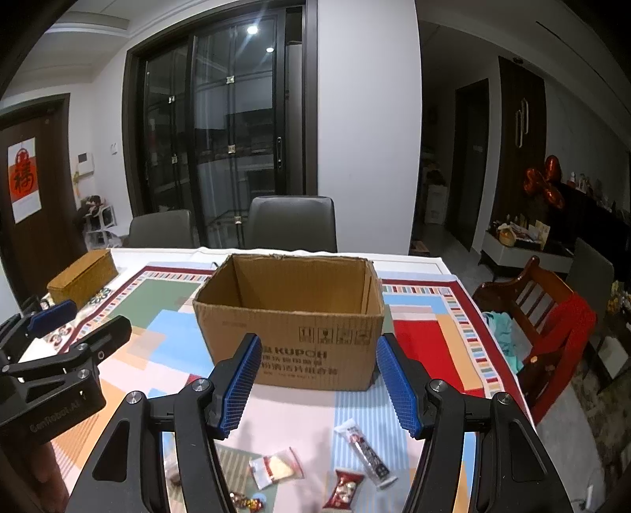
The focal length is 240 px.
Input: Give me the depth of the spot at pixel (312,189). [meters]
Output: ~1.394 meters
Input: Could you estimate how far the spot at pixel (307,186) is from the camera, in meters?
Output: ~1.390 meters
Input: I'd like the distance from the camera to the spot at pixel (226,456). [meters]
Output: ~0.229 meters
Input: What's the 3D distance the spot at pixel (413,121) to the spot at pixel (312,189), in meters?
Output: ~0.735 meters
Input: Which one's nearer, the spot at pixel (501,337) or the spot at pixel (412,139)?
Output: The spot at pixel (501,337)
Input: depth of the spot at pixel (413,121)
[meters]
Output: ~1.107 meters
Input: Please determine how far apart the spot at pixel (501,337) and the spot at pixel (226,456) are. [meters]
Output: ~0.762 meters
